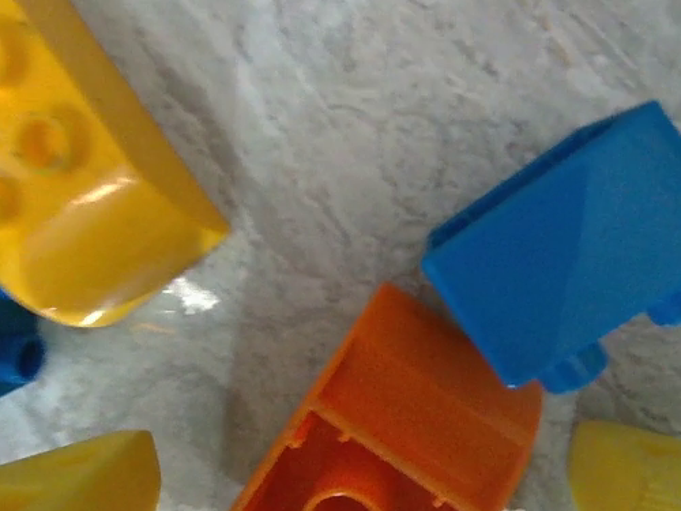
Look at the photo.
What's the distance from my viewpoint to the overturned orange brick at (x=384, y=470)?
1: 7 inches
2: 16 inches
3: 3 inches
3
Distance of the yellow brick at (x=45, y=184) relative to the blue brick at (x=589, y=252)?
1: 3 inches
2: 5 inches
1
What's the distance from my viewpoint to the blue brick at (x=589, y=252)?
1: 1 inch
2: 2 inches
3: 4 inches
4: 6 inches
2
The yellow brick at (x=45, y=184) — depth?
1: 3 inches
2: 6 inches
1
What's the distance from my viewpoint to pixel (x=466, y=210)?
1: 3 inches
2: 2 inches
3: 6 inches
1
